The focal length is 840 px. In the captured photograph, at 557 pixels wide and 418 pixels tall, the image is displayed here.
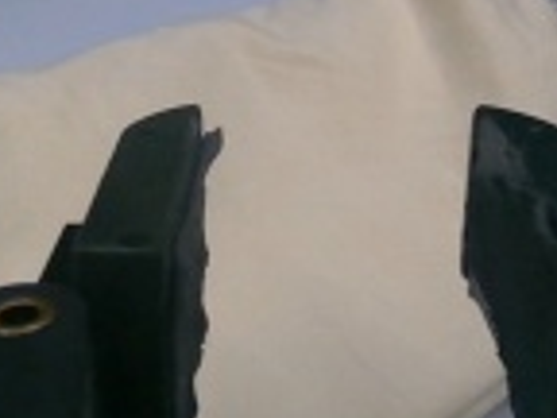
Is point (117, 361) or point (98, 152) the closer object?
point (117, 361)

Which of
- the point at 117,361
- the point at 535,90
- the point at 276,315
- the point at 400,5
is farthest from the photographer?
the point at 400,5

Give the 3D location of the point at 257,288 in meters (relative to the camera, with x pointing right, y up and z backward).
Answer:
(-0.005, -0.018, -0.203)

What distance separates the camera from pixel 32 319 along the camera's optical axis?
0.07 m

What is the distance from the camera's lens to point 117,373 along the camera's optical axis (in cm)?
7.3

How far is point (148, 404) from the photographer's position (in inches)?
2.90

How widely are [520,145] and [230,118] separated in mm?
151

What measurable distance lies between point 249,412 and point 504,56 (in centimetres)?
13.2

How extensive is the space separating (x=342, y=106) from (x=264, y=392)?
0.10 meters

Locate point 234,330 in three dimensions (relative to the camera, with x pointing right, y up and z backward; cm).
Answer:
(-1.0, -2.7, -19.4)

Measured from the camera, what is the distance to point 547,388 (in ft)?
0.26

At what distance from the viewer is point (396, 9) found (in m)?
0.27

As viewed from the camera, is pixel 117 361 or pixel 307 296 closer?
pixel 117 361

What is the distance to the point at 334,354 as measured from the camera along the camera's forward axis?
19.0 centimetres

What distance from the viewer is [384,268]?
0.21 meters

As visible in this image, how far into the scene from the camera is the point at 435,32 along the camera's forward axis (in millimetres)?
262

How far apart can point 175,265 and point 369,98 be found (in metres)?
0.18

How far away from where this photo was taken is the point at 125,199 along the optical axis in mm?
79

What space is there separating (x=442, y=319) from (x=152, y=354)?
0.456 feet

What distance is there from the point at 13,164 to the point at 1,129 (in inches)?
0.42

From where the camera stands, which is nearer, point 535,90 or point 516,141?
point 516,141

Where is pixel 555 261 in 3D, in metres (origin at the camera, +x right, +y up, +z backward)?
(0.025, -0.005, -0.078)

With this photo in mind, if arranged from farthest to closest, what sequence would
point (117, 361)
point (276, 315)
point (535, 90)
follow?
point (535, 90), point (276, 315), point (117, 361)
